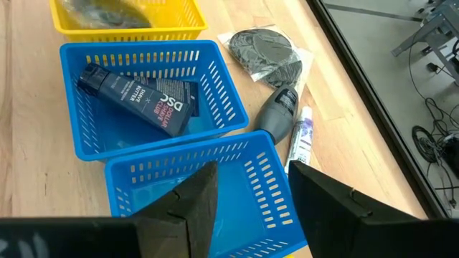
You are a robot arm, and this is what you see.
Q: where's the yellow basket at x=174, y=15 from the tool tip, lateral vertical and depth
A: I'd say 89 millimeters left, 93 millimeters up and 264 millimeters forward.
Q: Must the jaws be moved left so they line up with the blue basket at x=112, y=135?
A: yes
Q: What's the lateral misalignment of the dark bottle at x=158, y=108 relative to the jaws?
A: I'd say 80 millimeters left.
Q: What is the remaining forward travel for the fingers to reach the blue basket at x=112, y=135?
A: Approximately 124 millimeters.
Q: Project the fingertip-to-dark bottle at x=158, y=108 vector onto the approach axis: how long is it?
A: Something like 122 millimeters.
